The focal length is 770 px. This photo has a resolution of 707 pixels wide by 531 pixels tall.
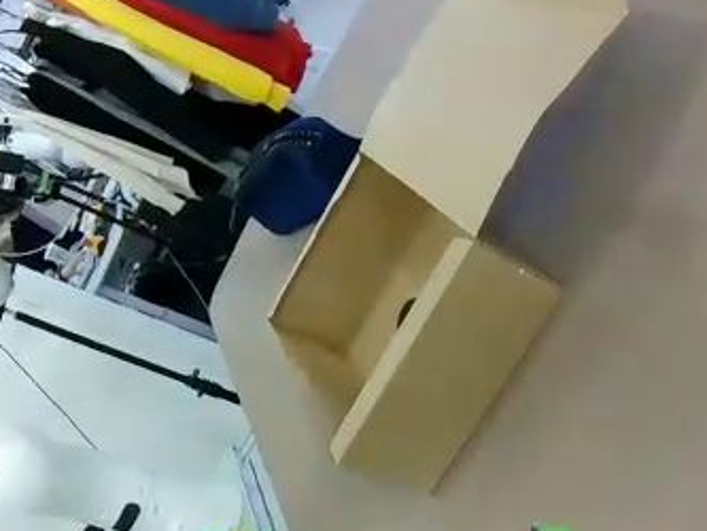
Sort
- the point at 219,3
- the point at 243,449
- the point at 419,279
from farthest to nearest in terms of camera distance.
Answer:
1. the point at 219,3
2. the point at 243,449
3. the point at 419,279

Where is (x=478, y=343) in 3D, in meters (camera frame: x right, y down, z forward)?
(0.083, 0.051, 0.506)

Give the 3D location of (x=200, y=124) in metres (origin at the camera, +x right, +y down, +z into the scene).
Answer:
(-0.417, -0.393, 2.075)

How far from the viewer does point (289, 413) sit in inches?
31.52

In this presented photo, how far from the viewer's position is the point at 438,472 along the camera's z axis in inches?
21.26

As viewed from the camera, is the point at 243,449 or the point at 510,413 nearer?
the point at 510,413

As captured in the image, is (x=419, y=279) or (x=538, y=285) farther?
(x=419, y=279)

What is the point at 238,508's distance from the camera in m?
1.110

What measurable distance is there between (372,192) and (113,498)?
0.617 m

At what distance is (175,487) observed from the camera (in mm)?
1068

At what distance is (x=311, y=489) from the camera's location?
2.303ft

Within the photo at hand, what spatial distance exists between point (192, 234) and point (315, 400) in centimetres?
185.3

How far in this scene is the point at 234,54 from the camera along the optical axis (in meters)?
1.980

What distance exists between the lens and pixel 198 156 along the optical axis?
6.875ft

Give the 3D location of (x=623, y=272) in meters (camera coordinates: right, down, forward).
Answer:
(0.172, 0.003, 0.472)

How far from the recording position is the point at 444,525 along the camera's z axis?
0.521 metres

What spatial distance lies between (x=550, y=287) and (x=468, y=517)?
165 millimetres

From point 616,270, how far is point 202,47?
5.439 ft

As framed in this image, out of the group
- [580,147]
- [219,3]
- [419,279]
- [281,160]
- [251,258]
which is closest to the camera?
[580,147]

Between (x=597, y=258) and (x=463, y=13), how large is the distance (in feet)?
0.819

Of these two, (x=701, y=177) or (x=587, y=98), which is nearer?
(x=701, y=177)

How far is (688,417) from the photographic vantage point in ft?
1.264

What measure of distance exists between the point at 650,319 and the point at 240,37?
1.740 metres
